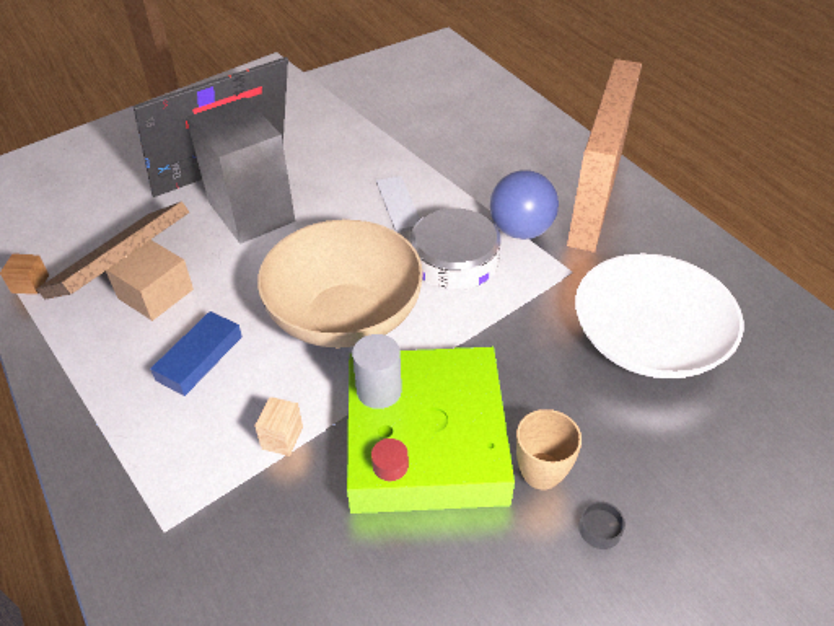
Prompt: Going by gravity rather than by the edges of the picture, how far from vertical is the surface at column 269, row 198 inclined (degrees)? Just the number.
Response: 0

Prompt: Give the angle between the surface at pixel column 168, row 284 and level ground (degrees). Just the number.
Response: 89

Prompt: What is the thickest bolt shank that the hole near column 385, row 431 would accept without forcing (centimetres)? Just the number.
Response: 1.1

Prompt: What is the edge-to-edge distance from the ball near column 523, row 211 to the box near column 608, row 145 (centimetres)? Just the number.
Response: 1.5

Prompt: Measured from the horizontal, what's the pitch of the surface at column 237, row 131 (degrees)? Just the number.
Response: 0

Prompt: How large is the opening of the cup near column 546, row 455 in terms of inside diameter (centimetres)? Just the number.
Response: 4.3

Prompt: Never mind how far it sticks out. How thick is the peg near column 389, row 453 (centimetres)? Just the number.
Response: 2.6

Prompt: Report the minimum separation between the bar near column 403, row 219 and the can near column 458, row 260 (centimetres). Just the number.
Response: 1.6

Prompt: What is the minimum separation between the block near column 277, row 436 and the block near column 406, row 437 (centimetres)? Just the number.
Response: 3.9

